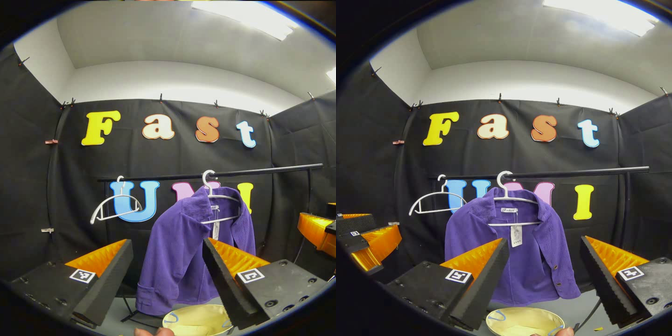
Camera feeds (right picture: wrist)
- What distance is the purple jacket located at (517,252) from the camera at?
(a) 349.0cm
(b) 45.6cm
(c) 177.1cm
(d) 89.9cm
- b
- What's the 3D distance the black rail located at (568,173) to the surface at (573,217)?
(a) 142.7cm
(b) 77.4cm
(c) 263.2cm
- b
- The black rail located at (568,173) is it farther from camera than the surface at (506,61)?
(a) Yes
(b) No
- b
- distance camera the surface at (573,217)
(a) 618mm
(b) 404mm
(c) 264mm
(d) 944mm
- d
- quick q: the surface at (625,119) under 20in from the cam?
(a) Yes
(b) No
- b
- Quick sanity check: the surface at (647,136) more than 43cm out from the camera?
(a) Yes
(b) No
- a
